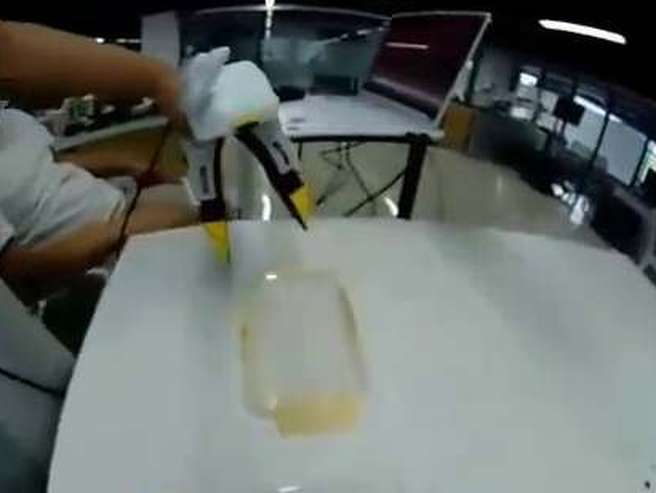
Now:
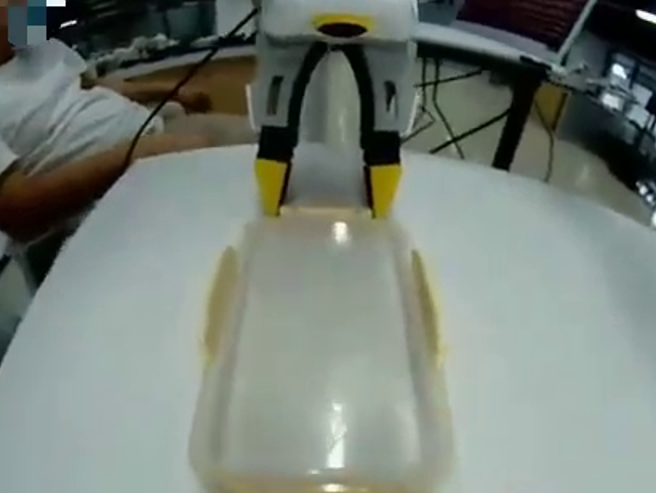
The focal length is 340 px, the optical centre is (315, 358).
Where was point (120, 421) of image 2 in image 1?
[188, 403]
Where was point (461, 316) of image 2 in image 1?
[373, 322]
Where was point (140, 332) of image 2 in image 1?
[186, 353]
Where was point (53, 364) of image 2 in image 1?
[123, 380]
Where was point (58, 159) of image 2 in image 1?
[46, 231]
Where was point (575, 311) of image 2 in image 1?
[451, 308]
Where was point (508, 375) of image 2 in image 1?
[405, 349]
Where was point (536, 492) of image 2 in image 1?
[434, 405]
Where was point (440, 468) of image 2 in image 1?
[373, 395]
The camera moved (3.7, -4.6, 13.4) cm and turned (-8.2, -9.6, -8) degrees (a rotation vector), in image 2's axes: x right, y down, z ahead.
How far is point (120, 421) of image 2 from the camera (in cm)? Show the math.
Match in image 1: (188, 403)
Lens distortion: too large to triangulate
Depth by eye ≈ 15.0 cm
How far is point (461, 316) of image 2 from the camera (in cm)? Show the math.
Match in image 1: (373, 322)
Lens distortion: too large to triangulate
Depth by eye ≈ 18.6 cm
